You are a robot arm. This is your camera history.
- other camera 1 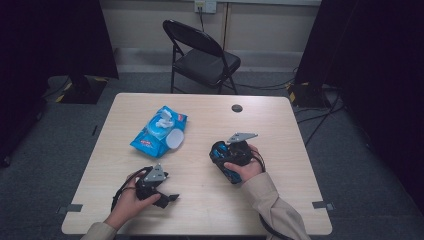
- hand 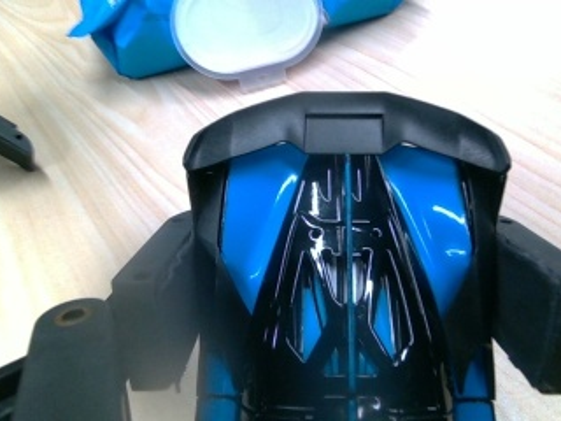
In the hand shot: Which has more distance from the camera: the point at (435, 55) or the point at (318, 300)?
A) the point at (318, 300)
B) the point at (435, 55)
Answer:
B
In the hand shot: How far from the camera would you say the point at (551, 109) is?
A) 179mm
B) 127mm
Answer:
A
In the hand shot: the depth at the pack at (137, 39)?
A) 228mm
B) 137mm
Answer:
A
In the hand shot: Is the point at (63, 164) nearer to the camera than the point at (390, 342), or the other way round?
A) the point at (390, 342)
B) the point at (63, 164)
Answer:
A
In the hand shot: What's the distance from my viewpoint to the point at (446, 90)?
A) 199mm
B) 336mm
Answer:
A
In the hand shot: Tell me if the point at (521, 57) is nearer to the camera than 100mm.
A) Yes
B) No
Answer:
B
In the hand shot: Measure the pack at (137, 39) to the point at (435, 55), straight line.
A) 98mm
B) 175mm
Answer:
B
